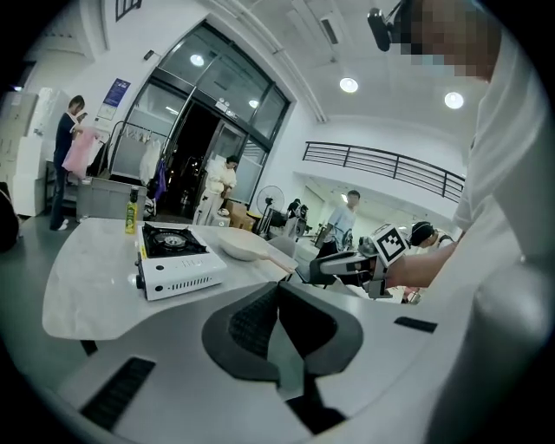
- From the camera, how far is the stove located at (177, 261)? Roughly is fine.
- Around 33 cm.
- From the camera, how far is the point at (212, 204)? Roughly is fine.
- Around 222 cm.
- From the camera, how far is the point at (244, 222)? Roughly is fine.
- Around 299 cm.
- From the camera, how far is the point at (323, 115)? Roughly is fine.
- Around 385 cm.
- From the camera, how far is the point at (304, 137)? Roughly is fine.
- Around 426 cm.
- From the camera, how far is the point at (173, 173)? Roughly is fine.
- Around 225 cm.
